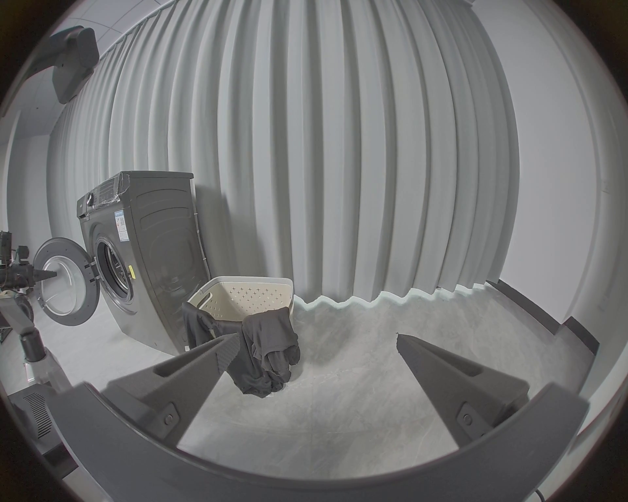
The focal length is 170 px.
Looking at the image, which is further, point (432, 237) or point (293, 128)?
point (432, 237)

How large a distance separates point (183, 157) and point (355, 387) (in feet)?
4.968

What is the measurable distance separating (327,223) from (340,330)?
0.603m

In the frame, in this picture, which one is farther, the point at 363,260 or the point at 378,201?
the point at 363,260

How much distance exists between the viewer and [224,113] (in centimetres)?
71.5

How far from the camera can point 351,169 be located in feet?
2.704

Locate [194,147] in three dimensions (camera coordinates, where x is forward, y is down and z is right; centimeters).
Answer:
(75.1, -58.9, -69.3)

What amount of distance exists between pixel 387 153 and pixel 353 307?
3.055ft

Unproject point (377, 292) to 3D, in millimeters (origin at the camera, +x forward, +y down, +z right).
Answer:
(1076, 276, 415)

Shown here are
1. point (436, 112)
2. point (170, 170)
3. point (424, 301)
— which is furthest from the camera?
point (424, 301)

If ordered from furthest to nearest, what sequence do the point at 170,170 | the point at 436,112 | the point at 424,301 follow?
the point at 424,301 → the point at 170,170 → the point at 436,112

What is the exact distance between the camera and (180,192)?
64.5cm

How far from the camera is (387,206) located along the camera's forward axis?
2.881ft

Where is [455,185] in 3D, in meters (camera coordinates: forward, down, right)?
(0.795, -0.386, 0.835)

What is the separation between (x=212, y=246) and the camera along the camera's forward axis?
960 mm

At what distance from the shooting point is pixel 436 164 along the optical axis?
804mm

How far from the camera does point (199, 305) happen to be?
585 mm

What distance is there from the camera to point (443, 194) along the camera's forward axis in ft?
2.783

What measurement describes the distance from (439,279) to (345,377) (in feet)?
3.205

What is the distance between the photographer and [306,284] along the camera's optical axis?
1038 mm

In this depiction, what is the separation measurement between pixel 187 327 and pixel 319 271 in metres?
0.761

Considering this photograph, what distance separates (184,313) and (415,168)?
1256mm
